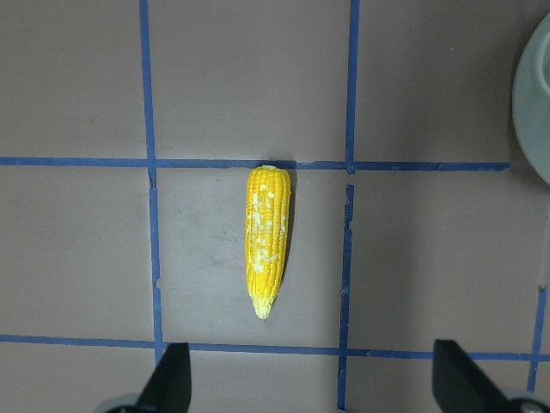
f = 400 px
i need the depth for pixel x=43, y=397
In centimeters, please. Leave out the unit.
55.1
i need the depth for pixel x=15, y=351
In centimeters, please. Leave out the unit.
54.1
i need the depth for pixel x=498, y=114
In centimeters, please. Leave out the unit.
45.3
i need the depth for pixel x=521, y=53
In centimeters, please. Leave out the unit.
44.0
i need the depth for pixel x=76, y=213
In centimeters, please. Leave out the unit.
50.2
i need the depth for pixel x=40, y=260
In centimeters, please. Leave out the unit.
51.5
